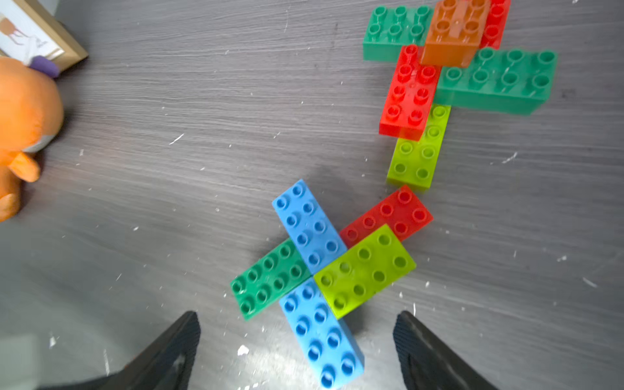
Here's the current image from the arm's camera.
Between the blue brick at (319, 244) and the orange brick at (460, 17), the one closer to the gripper's fingertips is the blue brick.
Going from the orange brick at (460, 17) to the lime brick at (373, 264) in camera left/right, up/down and forward/back terms: 6 centimeters to the left, 16 centimeters down and 0 centimeters forward.
